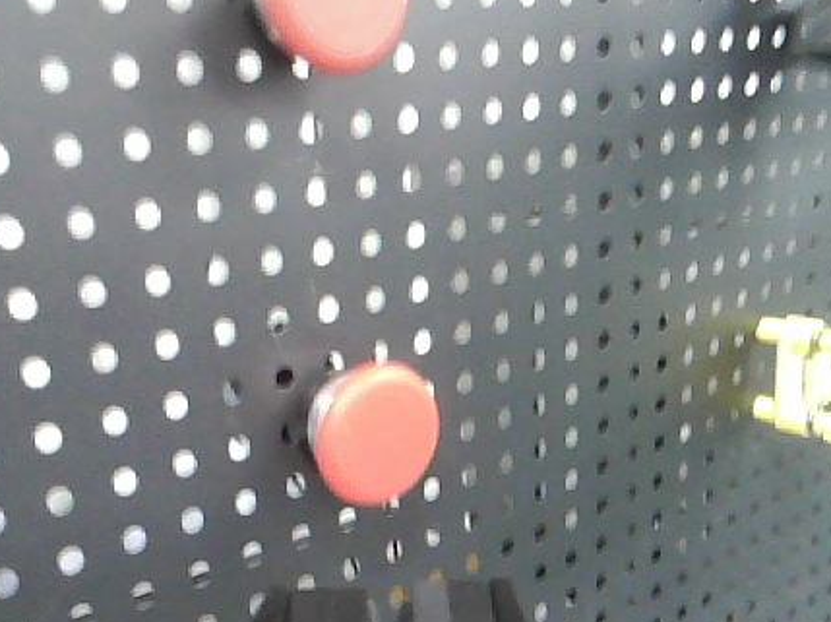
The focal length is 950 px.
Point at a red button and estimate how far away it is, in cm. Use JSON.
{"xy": [376, 413], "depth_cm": 25.1}
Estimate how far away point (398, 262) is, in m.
0.270
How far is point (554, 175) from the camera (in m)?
0.298
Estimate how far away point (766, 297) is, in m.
0.380
